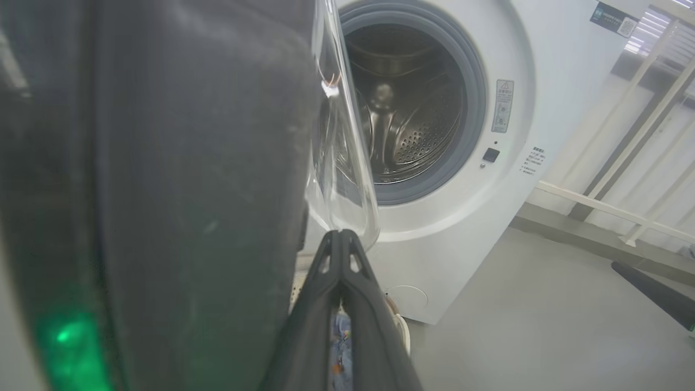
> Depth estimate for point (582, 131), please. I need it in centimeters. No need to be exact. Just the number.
112
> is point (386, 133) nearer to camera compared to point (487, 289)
Yes.
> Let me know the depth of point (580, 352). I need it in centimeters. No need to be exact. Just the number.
72
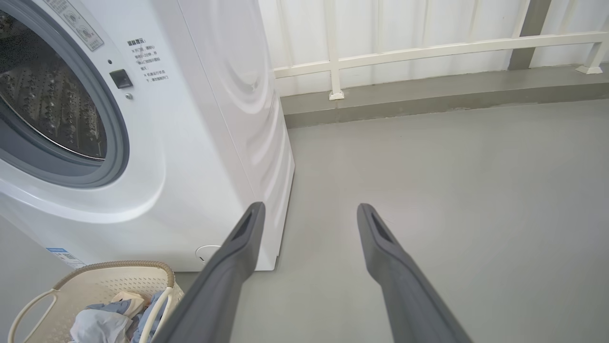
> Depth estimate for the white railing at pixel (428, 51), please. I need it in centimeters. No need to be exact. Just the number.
91
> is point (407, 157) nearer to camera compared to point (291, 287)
No.
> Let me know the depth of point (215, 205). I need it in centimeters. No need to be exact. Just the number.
37
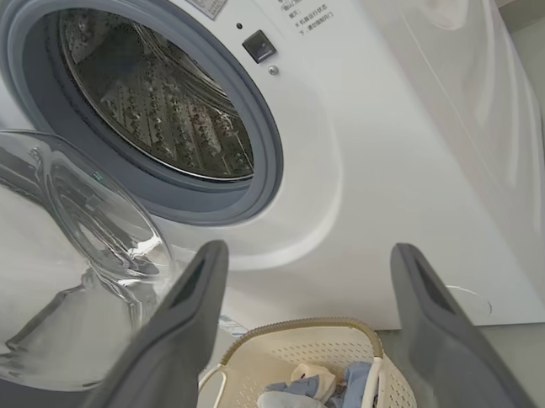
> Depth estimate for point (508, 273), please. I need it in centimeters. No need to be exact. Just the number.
39
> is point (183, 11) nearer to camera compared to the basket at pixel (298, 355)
Yes.
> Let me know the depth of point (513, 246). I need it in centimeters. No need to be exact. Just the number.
37
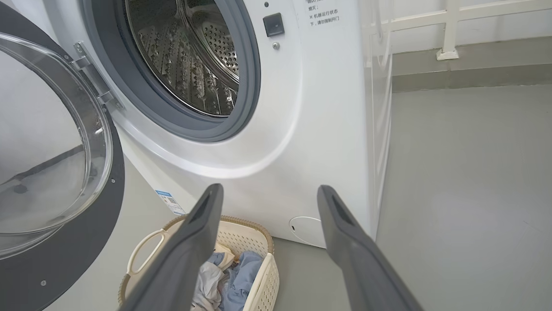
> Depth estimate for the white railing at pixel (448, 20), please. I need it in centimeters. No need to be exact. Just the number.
77
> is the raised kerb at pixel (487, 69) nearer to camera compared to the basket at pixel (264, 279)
No.
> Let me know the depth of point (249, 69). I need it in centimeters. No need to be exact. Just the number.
30
